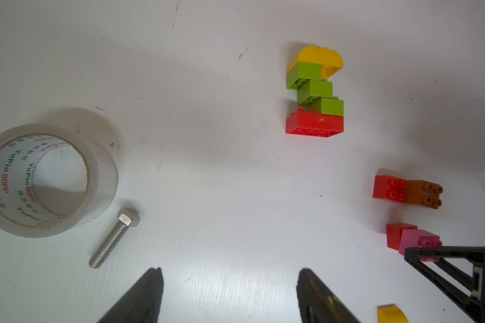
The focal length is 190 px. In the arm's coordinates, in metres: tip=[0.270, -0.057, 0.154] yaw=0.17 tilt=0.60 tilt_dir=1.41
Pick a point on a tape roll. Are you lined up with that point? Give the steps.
Tape roll: pixel (9, 203)
Where the gripper would land if lowered straight down: (204, 225)
Error right in the image: about -0.181 m
Error up in the image: about 0.030 m
Image right, in the arm's axes = (cos(yaw), sin(yaw)) = (cos(0.17), sin(0.17)) = (0.986, 0.169)
Image up, in the arm's axes = (-sin(yaw), cos(yaw)) = (-0.169, 0.986)
Move = error right * image right + error up * image up = -0.181 * (0.986, 0.169) + 0.030 * (-0.169, 0.986) = (-0.184, -0.001) m
New position = tip + move = (0.270, -0.057) + (-0.184, -0.001) = (0.086, -0.058) m
Length of the move = sqrt((-0.184)^2 + (-0.001)^2) = 0.184 m
Lined up (within 0.02 m)? 0.184 >= 0.02, so no
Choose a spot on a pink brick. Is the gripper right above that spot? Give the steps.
Pink brick: pixel (416, 237)
Where the gripper would land if lowered straight down: (204, 225)
Error right in the image: about 0.264 m
Error up in the image: about -0.017 m
Image right, in the arm's axes = (cos(yaw), sin(yaw)) = (cos(0.17), sin(0.17)) = (0.986, 0.169)
Image up, in the arm's axes = (-sin(yaw), cos(yaw)) = (-0.169, 0.986)
Move = error right * image right + error up * image up = 0.264 * (0.986, 0.169) + (-0.017) * (-0.169, 0.986) = (0.263, 0.028) m
New position = tip + move = (0.270, -0.057) + (0.263, 0.028) = (0.533, -0.029) m
Length of the move = sqrt(0.263^2 + 0.028^2) = 0.264 m
Lined up (within 0.02 m)? 0.264 >= 0.02, so no
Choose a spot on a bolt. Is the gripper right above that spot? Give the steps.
Bolt: pixel (127, 216)
Where the gripper would land if lowered straight down: (204, 225)
Error right in the image: about -0.083 m
Error up in the image: about 0.015 m
Image right, in the arm's axes = (cos(yaw), sin(yaw)) = (cos(0.17), sin(0.17)) = (0.986, 0.169)
Image up, in the arm's axes = (-sin(yaw), cos(yaw)) = (-0.169, 0.986)
Move = error right * image right + error up * image up = -0.083 * (0.986, 0.169) + 0.015 * (-0.169, 0.986) = (-0.084, 0.001) m
New position = tip + move = (0.270, -0.057) + (-0.084, 0.001) = (0.186, -0.056) m
Length of the move = sqrt((-0.084)^2 + 0.001^2) = 0.084 m
Lined up (within 0.02 m)? 0.084 >= 0.02, so no
